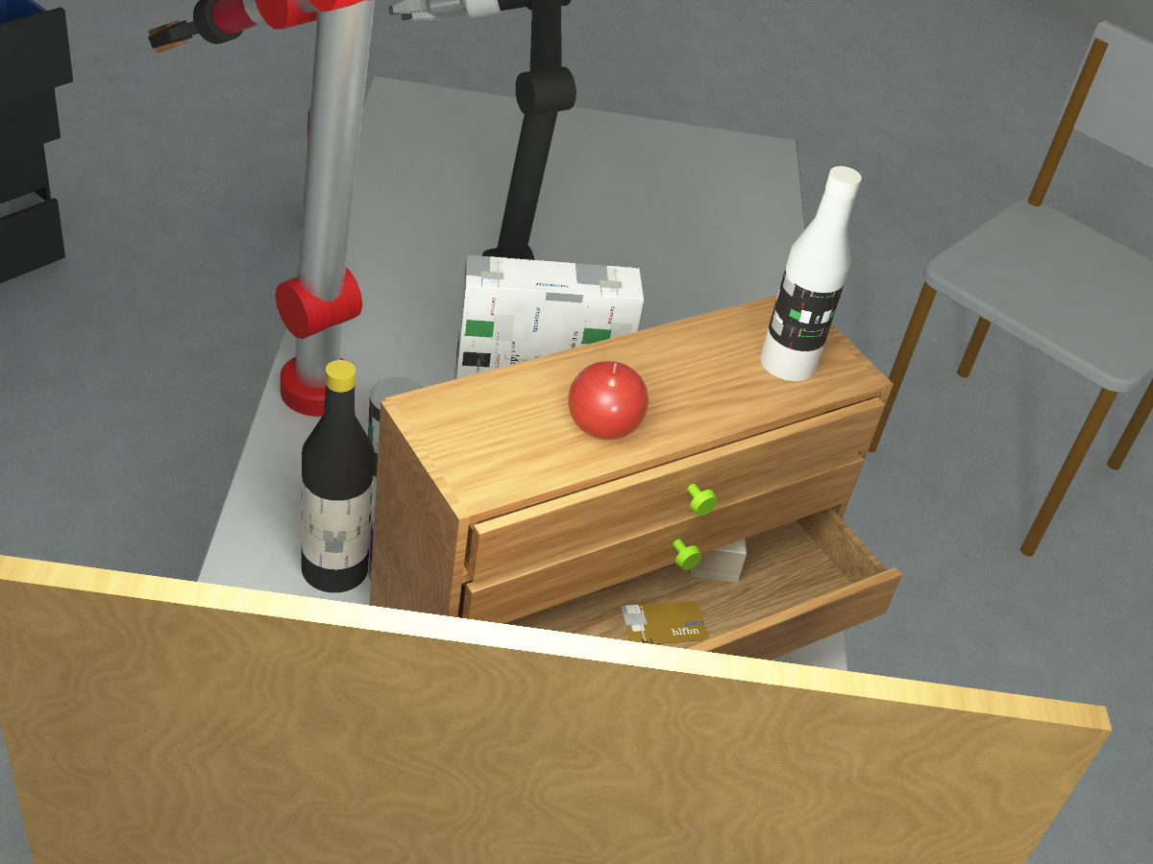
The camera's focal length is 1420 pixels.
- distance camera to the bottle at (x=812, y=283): 1.4 m
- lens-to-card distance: 1.5 m
